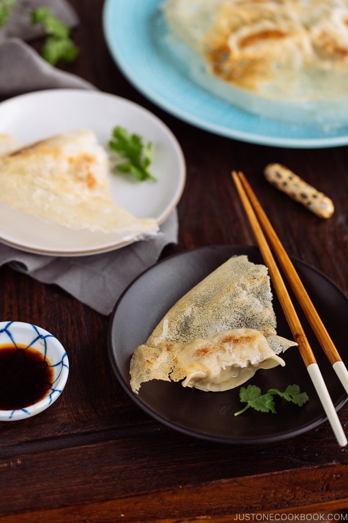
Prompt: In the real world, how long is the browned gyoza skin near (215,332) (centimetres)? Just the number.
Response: 11.1

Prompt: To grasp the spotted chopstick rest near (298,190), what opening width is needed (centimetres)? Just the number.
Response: 1.7

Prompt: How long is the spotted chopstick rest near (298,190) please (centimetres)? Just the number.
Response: 6.9

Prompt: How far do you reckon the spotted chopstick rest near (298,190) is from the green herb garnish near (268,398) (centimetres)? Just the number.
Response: 22.8

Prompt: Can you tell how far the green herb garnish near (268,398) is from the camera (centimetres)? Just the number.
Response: 54.0

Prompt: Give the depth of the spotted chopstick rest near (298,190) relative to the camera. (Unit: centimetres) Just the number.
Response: 70.9

